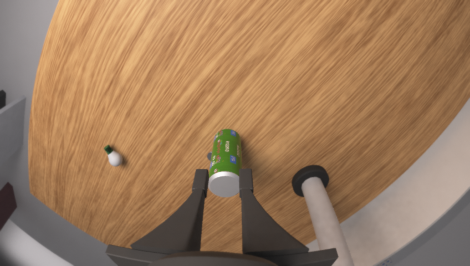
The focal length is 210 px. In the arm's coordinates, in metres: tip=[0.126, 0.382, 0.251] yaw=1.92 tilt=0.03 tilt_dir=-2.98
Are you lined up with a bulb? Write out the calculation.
Bulb: pixel (113, 156)
Where the gripper would land: (229, 78)
Error right in the image ≈ -0.263 m
Error up in the image ≈ -0.148 m
Image right, in the arm's axes = (cos(yaw), sin(yaw)) = (cos(1.92), sin(1.92)) = (-0.342, 0.940)
Image up, in the arm's axes = (-sin(yaw), cos(yaw)) = (-0.940, -0.342)
Move = error right × image right + error up × image up = -0.263 × (-0.342, 0.940) + (-0.148) × (-0.940, -0.342) = (0.229, -0.197) m
Goal = tip + move = (0.126, 0.382) + (0.229, -0.197) = (0.355, 0.185) m
Length of the move = √(0.229² + (-0.197)²) = 0.302 m
Lined up (within 0.02 m)? 0.302 ≥ 0.02, so no
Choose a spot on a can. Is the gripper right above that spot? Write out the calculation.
Can: pixel (225, 163)
Where the gripper would land: (229, 78)
Error right in the image ≈ -0.008 m
Error up in the image ≈ -0.097 m
Image right, in the arm's axes = (cos(yaw), sin(yaw)) = (cos(1.92), sin(1.92)) = (-0.342, 0.940)
Image up, in the arm's axes = (-sin(yaw), cos(yaw)) = (-0.940, -0.342)
Move = error right × image right + error up × image up = -0.008 × (-0.342, 0.940) + (-0.097) × (-0.940, -0.342) = (0.094, 0.026) m
Goal = tip + move = (0.126, 0.382) + (0.094, 0.026) = (0.220, 0.408) m
Length of the move = √(0.094² + 0.026²) = 0.098 m
Lined up (within 0.02 m)? 0.098 ≥ 0.02, so no
